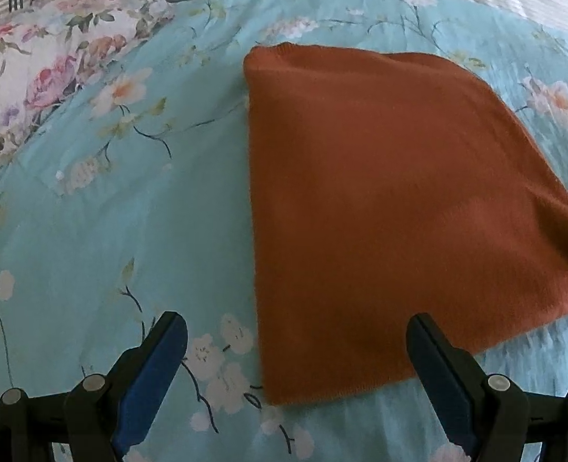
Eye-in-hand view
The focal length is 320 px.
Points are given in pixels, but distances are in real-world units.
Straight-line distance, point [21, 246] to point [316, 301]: 28.4 cm.
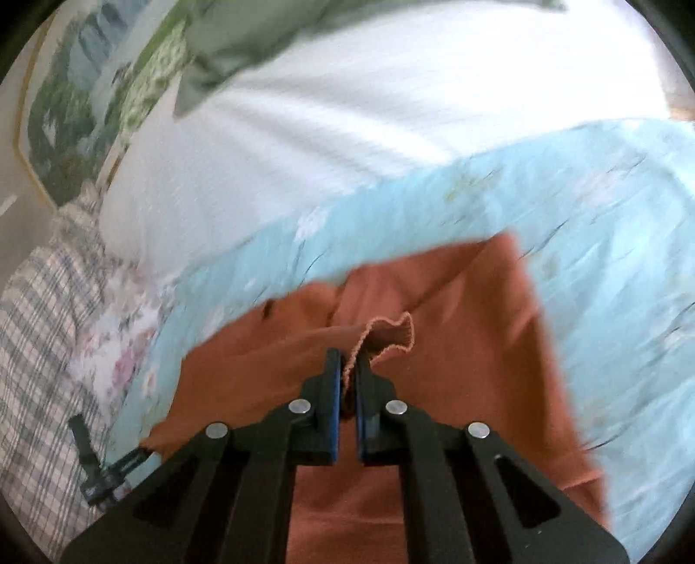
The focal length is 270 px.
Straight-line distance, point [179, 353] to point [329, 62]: 54.3 cm.
